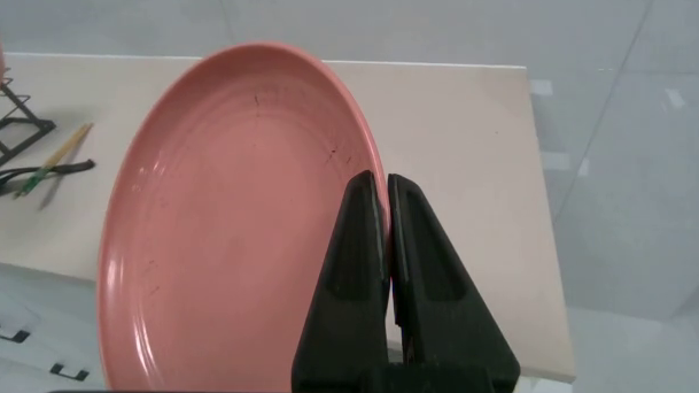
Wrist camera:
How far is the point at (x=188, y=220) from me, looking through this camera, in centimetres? Around 21.5 centimeters.
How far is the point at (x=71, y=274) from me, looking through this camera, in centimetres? Around 45.6 centimeters.
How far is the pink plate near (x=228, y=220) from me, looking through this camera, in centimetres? Around 20.0 centimeters.
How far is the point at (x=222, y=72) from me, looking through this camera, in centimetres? Around 19.9 centimeters.
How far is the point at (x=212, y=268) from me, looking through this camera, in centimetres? Around 20.0 centimeters.
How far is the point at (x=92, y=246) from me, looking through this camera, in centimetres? Around 48.2 centimeters.
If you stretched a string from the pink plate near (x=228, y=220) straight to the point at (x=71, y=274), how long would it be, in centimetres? Roughly 38.3 centimeters.
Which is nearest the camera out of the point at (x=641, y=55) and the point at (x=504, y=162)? That's the point at (x=504, y=162).
